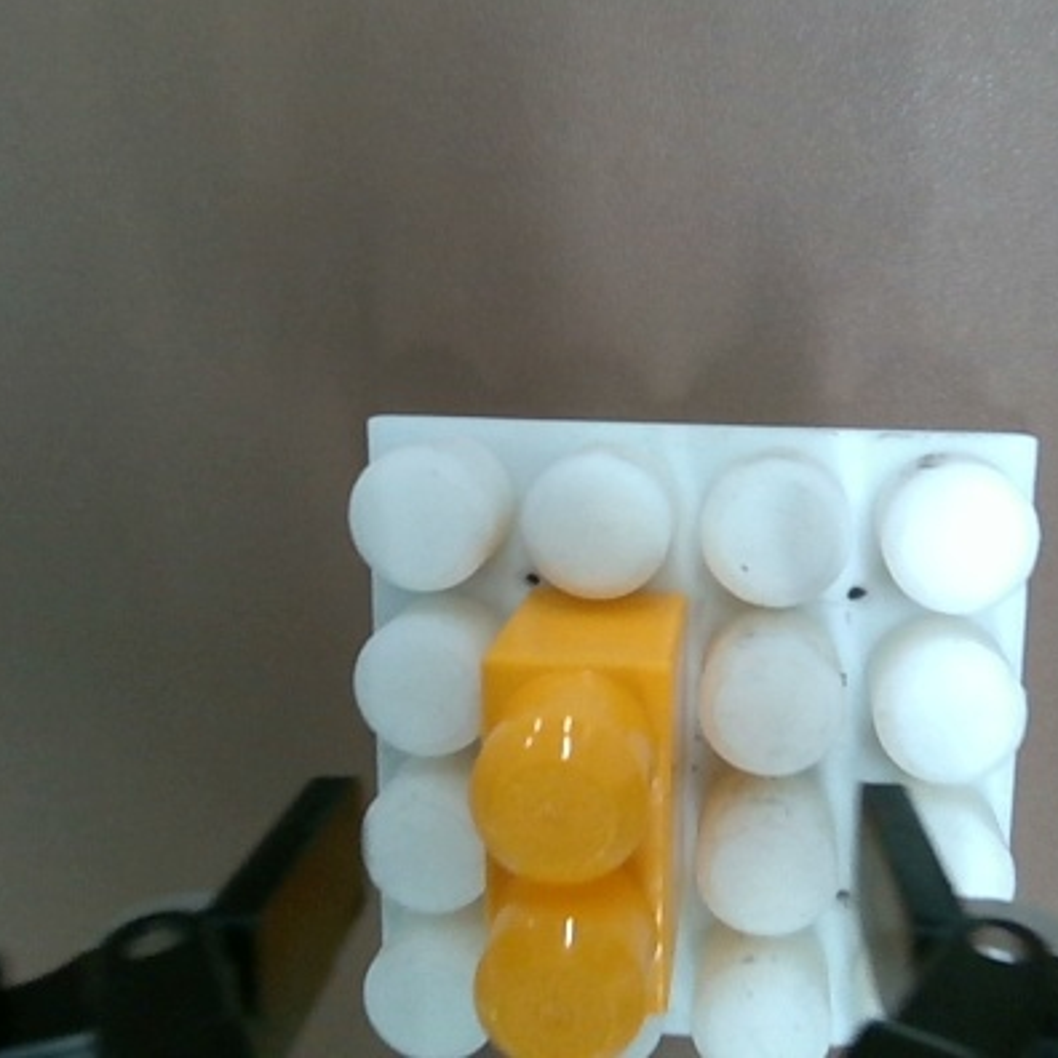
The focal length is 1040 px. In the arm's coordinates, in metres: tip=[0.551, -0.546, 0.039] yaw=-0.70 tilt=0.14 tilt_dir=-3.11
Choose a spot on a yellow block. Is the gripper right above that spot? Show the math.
Yellow block: pixel (575, 848)
Where the gripper would land: (611, 819)
Error right in the picture ≈ 0.000 m
Error up in the picture ≈ 0.013 m (measured parallel to the ground, though from here the point appears below the landing spot)
Picture right, in the arm's axes = (cos(yaw), sin(yaw)) = (cos(-0.70), sin(-0.70)) = (0.765, -0.644)
Picture up, in the arm's axes = (-sin(yaw), cos(yaw)) = (0.644, 0.765)
Move = error right · picture right + error up · picture up = 0.000 · (0.765, -0.644) + 0.013 · (0.644, 0.765) = (0.008, 0.010) m
Target = tip + move = (0.551, -0.546) + (0.008, 0.010) = (0.559, -0.536) m
Distance to move = √(0.008² + 0.010²) = 0.013 m
Lined up (within 0.02 m)? 0.013 < 0.02, so yes
